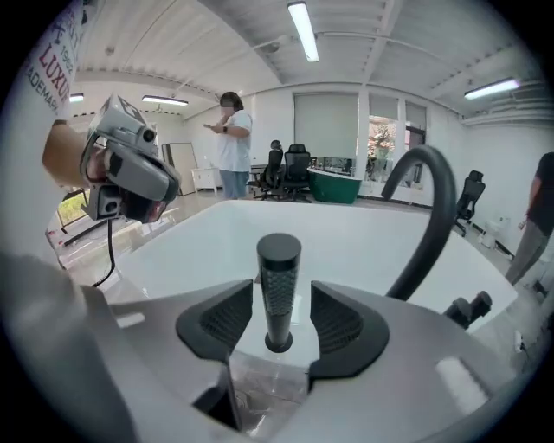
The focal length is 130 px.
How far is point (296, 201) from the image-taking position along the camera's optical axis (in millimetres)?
2635

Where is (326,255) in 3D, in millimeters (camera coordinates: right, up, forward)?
(286, -230, 770)

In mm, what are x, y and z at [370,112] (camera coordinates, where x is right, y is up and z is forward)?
(2064, 2431, 2132)

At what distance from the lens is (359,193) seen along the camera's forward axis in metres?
2.86

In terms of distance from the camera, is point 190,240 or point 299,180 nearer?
point 190,240

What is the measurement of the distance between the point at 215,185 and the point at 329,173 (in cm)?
319.6

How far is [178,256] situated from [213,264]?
0.21 meters

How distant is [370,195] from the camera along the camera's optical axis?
277.8 centimetres

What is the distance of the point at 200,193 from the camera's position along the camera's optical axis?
3.88 m

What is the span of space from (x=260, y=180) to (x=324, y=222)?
2.03 m

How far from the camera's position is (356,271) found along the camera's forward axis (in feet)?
2.42

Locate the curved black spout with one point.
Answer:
[443,208]

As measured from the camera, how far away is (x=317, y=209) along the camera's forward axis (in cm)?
75.9

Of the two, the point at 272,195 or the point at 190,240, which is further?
the point at 272,195

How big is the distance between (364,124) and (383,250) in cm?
310.0

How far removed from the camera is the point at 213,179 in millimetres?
3587

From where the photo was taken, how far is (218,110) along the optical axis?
9.917ft

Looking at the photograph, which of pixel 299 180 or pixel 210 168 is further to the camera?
pixel 210 168
